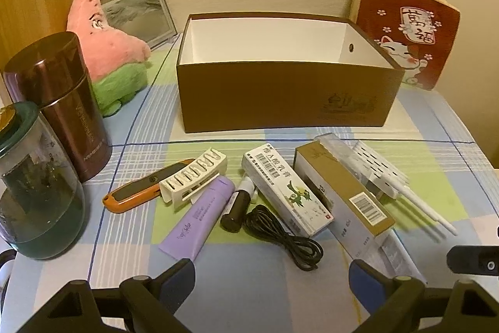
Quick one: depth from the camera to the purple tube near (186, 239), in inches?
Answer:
12.0 in.
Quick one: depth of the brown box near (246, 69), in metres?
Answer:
0.358 m.
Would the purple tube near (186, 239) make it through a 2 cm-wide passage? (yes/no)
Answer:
No.
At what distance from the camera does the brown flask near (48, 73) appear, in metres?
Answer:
0.229 m.
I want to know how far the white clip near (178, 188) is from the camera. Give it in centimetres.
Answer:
30.4 cm.
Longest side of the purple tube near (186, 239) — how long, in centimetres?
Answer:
11.2 cm.
